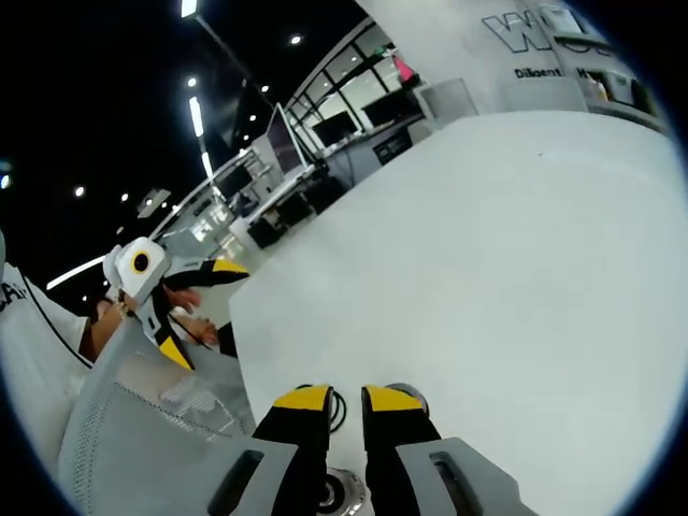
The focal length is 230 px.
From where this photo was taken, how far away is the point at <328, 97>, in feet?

10.2

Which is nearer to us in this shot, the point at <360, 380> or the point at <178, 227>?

point at <360, 380>

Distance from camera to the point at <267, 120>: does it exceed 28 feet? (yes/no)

No.

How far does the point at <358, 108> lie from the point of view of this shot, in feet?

9.8

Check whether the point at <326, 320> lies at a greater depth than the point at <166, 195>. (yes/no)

No.

